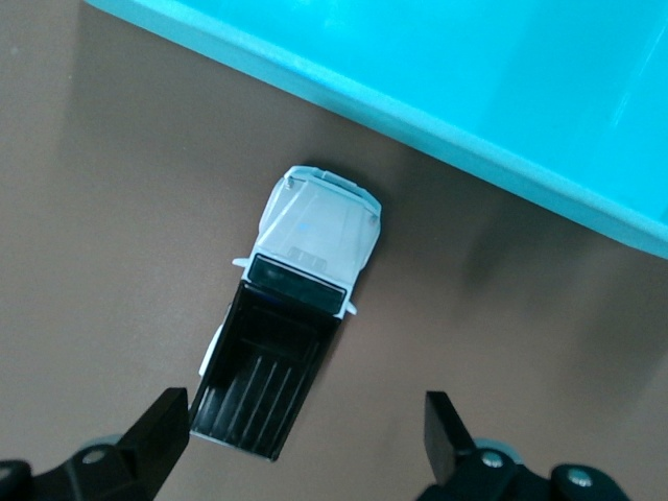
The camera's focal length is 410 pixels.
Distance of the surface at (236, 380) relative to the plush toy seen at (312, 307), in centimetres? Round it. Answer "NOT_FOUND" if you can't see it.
NOT_FOUND
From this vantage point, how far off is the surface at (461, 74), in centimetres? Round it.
The camera is 19 centimetres from the surface at (461, 74).
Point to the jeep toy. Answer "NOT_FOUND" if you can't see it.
(297, 303)
